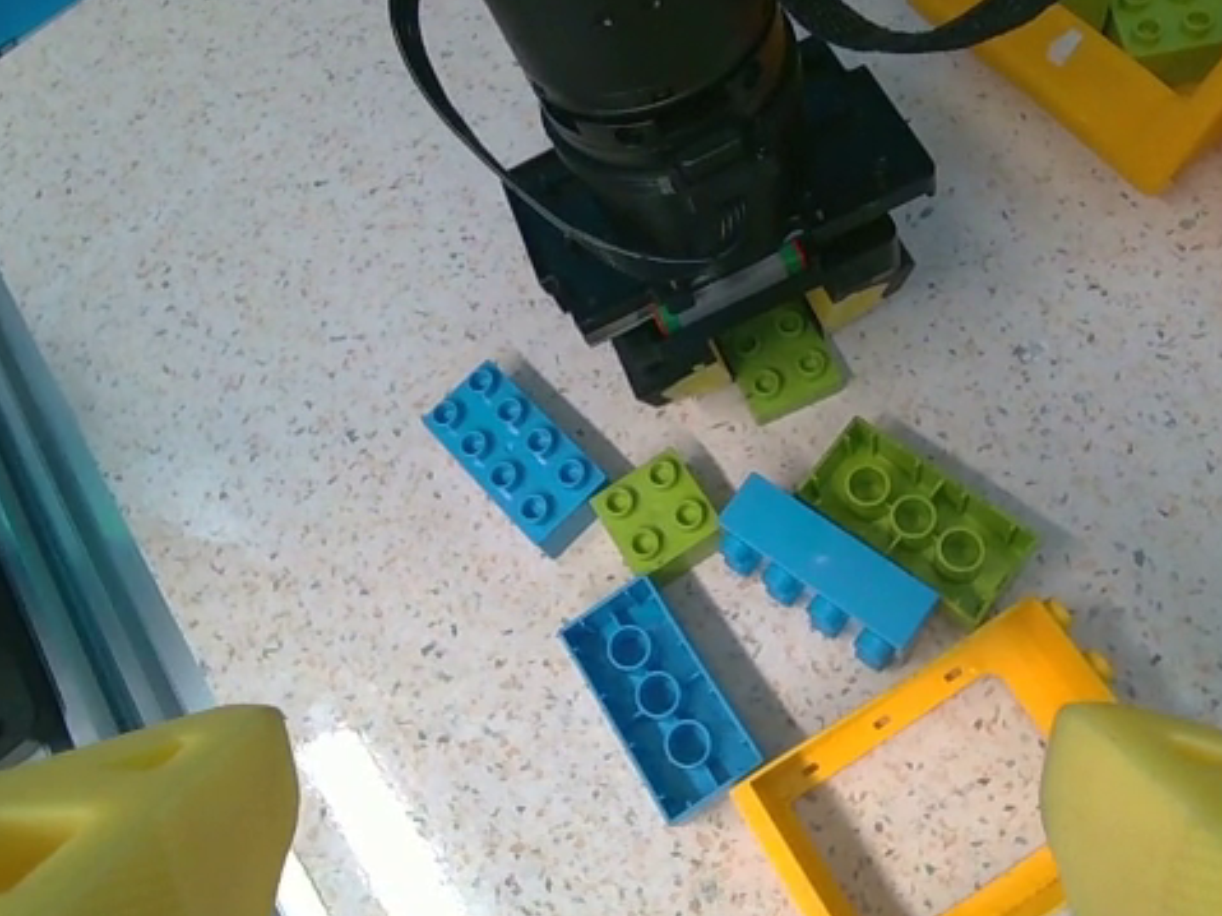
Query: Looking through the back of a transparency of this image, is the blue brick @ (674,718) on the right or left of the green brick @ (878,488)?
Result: Right
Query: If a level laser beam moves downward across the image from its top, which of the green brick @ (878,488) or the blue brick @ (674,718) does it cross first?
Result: The green brick
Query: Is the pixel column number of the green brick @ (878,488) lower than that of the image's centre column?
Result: No
